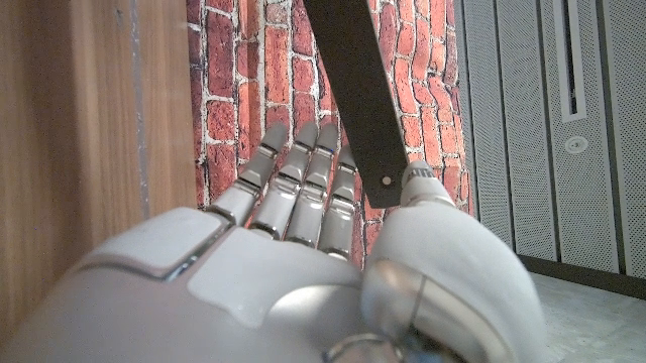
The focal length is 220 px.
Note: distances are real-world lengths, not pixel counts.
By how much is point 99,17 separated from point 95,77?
4.9 centimetres

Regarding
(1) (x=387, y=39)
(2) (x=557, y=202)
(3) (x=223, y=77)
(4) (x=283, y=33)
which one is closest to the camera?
(3) (x=223, y=77)

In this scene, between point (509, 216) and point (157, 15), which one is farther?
point (509, 216)

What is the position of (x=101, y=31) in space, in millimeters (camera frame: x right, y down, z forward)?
(-182, -117, 181)

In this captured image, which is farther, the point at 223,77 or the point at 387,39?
the point at 387,39

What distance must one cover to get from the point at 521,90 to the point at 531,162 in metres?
0.376

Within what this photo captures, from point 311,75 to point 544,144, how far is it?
4.195 ft

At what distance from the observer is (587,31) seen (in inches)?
39.26

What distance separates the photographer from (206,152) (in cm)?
49.6

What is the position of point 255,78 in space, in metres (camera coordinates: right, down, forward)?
(-0.176, -0.254, 0.553)

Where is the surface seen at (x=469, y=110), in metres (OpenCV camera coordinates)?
(0.958, -0.490, 1.503)

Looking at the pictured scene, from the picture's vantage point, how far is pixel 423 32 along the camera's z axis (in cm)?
73.8

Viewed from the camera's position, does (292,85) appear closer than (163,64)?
No

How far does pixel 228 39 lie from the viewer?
534 mm

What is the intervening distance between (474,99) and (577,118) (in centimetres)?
53.0

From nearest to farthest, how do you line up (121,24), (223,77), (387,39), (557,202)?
1. (121,24)
2. (223,77)
3. (387,39)
4. (557,202)

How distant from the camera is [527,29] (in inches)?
47.04

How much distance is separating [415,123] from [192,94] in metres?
0.607

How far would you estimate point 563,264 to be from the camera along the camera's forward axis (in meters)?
1.078

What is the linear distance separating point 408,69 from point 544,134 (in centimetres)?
94.9

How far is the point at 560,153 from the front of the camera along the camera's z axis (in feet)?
3.590

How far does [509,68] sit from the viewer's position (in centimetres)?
128.0

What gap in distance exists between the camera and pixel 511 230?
4.255 ft
